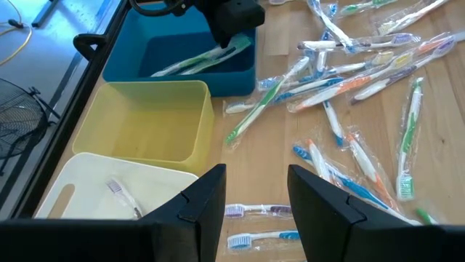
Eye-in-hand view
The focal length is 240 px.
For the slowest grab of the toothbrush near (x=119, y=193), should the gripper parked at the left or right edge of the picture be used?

right

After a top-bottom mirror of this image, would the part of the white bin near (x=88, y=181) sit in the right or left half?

left

